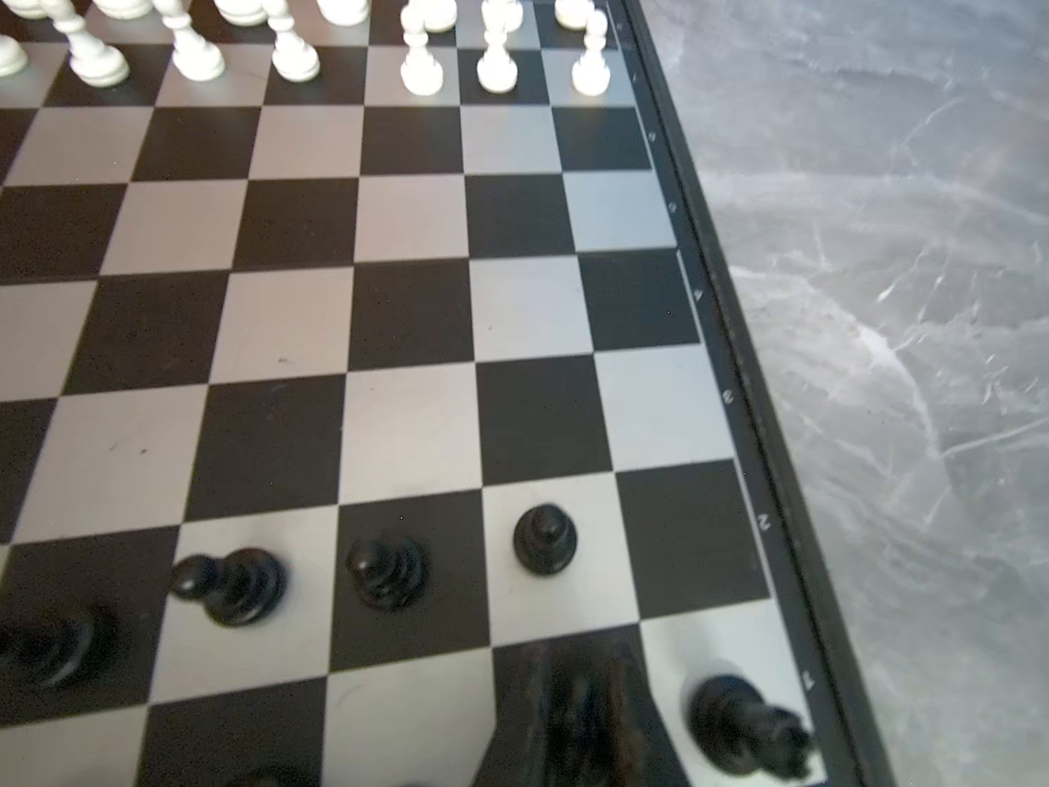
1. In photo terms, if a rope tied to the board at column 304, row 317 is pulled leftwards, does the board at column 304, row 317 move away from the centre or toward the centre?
Away from the centre
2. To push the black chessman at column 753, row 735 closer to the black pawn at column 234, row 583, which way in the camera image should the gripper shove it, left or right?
Left
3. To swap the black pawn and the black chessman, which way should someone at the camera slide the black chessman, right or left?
Left
